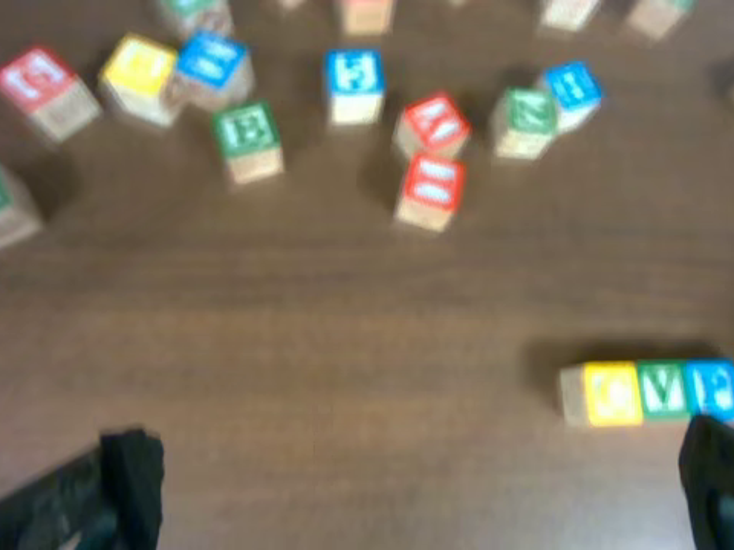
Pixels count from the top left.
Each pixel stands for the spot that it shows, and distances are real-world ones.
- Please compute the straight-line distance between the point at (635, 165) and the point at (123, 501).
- My estimate is 35.2 centimetres.
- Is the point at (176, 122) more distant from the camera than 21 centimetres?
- Yep.
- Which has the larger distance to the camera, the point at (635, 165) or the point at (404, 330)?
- The point at (635, 165), it's more distant.
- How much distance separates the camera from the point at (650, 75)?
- 35.2 centimetres, roughly.
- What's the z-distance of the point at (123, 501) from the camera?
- Maybe 8.6 centimetres.
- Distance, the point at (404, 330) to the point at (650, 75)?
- 27.0 centimetres
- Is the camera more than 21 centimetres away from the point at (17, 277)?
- Yep.
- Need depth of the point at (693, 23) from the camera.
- 37.0 centimetres.
